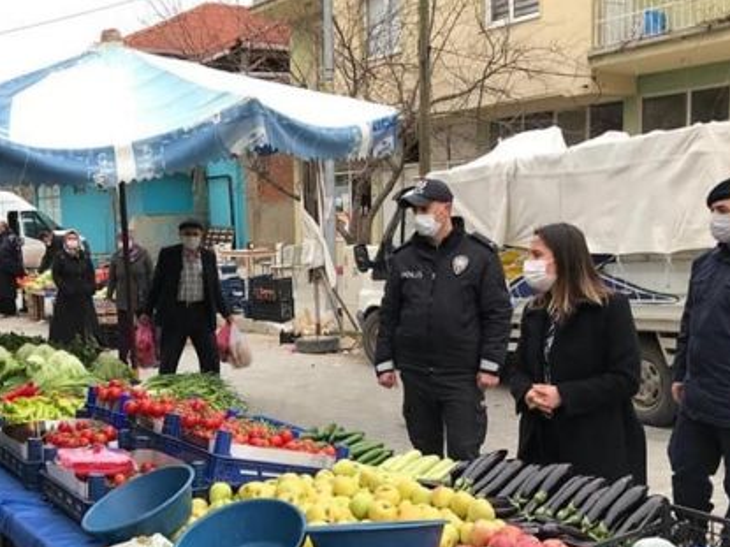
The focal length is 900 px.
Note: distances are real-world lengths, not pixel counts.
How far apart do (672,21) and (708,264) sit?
12.0 m

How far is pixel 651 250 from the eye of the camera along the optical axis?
8626 millimetres

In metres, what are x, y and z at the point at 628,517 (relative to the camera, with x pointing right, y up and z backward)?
(0.78, -0.73, -2.76)

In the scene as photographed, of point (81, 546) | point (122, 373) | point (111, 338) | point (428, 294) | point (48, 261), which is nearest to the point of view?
point (81, 546)

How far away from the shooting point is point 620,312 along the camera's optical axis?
13.0 feet

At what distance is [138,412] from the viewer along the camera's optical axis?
13.1 feet

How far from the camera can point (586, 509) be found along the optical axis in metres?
2.82

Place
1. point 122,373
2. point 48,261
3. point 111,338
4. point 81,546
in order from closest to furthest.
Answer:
point 81,546, point 122,373, point 111,338, point 48,261

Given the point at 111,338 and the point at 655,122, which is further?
the point at 655,122

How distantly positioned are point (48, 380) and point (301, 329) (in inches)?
337

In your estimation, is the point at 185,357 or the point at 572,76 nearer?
the point at 185,357

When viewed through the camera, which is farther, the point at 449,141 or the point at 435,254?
the point at 449,141

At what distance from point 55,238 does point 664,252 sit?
9309mm

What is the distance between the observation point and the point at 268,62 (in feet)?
75.4

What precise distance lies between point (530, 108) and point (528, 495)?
15.6m

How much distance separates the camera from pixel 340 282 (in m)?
14.0

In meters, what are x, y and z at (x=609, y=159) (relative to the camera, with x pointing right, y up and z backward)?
(2.38, 1.12, -9.11)

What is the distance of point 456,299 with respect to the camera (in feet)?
15.8

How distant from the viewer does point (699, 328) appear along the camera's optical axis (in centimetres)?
439

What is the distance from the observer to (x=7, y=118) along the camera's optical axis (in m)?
5.35

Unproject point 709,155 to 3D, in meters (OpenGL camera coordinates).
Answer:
(3.01, 1.03, -8.25)

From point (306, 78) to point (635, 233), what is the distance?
1211 centimetres

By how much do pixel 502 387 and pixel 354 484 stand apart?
7.76 meters
